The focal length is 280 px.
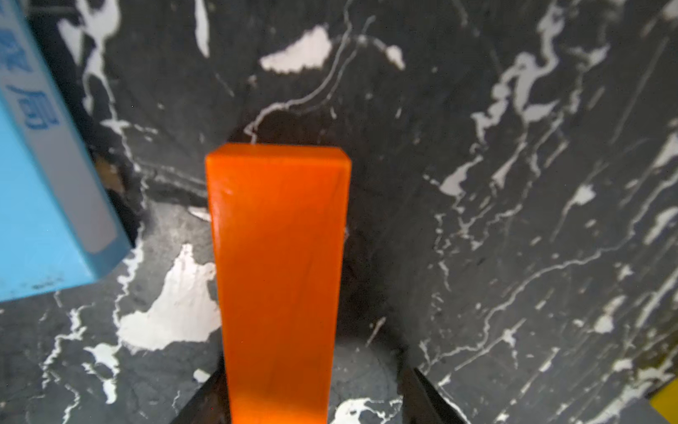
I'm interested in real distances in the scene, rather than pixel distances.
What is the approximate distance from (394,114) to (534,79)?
0.106 ft

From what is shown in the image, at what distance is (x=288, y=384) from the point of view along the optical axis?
0.073 meters

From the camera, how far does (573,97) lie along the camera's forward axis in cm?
7.1

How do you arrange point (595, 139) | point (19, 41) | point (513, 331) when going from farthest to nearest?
point (513, 331)
point (595, 139)
point (19, 41)

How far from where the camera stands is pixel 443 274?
8.5 centimetres

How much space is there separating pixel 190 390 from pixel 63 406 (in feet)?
0.149

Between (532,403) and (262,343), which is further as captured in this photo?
(532,403)

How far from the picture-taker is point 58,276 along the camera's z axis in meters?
0.056

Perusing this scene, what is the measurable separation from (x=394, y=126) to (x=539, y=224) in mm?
50

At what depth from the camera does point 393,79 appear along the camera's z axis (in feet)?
0.212

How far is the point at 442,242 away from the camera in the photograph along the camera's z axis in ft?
0.266

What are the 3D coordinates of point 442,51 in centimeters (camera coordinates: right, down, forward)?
(2.2, -3.2, 6.4)

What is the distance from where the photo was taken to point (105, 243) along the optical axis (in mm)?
61

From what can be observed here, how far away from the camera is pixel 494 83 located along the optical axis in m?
0.068

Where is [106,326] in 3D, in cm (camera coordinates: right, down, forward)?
(-7.1, 3.2, 7.8)

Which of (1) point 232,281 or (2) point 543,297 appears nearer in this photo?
(1) point 232,281

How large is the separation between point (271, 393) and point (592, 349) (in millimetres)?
111

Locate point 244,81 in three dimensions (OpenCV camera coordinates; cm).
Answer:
(-2.1, -2.6, 6.1)

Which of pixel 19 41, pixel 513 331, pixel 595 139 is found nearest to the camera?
pixel 19 41

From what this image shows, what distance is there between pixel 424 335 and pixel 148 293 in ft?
0.284

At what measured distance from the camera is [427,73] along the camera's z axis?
65 millimetres

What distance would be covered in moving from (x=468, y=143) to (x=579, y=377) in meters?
0.099

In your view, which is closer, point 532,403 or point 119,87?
point 119,87
